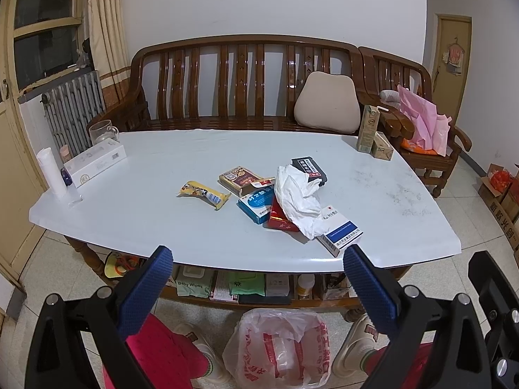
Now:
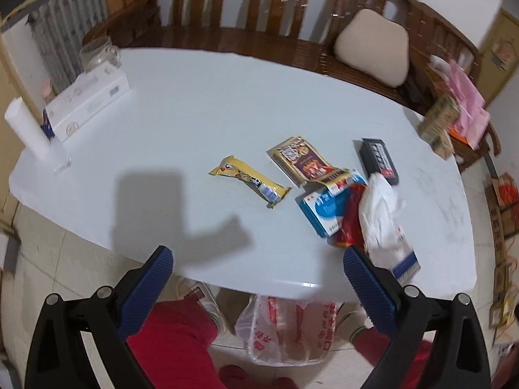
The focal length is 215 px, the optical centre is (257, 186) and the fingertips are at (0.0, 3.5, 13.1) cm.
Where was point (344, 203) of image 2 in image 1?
[271, 197]
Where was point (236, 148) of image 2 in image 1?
[195, 177]
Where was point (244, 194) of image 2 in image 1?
[199, 205]
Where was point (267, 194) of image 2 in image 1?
[212, 198]
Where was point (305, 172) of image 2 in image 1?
[241, 184]
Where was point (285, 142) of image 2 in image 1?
[229, 171]
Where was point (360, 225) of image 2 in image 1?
[276, 199]
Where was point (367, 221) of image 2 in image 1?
[279, 192]
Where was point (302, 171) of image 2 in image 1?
[239, 184]
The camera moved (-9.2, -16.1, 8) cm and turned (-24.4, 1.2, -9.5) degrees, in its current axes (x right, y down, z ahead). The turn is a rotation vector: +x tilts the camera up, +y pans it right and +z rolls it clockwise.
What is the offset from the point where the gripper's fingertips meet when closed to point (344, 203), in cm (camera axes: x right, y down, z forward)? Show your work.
Match in image 1: (271, 197)
Lens distortion: small
With the camera's turn undone = (271, 197) rotated by (24.4, -1.2, 9.5) degrees = (273, 104)
Disparity in y = 104 - 203 = -99 px
Pixels from centre = 104 - 186 = -82 px
Depth = (focal length * move down - pixels from centre * move ahead) / disparity = (215 * (-16.1) - (-82) * 8) / (-99) = (-3461.5 - (-656)) / (-99) = -2805.5 / (-99) = 28.3 cm
Right of the camera: about 12.0 cm
Down from the camera: about 2.4 cm
Offset = (right, down, depth) - fingertips = (12.0, 2.4, 28.3) - (0.0, 3.5, 13.1) = (12.0, -1.1, 15.2) cm
Is that point where the fingertips would close? no
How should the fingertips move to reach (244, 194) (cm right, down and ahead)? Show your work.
Match in image 1: (199, 205)
Lens distortion: small
With the camera's turn undone = (199, 205) rotated by (24.4, -1.2, 9.5) degrees = (196, 99)
Disparity in y = 99 - 194 = -95 px
Pixels from centre = 99 - 186 = -87 px
Depth = (focal length * move down - pixels from centre * move ahead) / disparity = (215 * (-16.1) - (-87) * 8) / (-95) = (-3461.5 - (-696)) / (-95) = -2765.5 / (-95) = 29.1 cm
Right of the camera = (x - centre x) * depth / focal length = (244 - 257) * 29.1 / 215 = -1.8 cm
Down from the camera = (y - centre y) * depth / focal length = (194 - 186) * 29.1 / 215 = 1.1 cm
Offset = (right, down, depth) - fingertips = (-1.8, 1.1, 29.1) - (0.0, 3.5, 13.1) = (-1.8, -2.4, 16.0) cm
Is that point where the fingertips would close? no
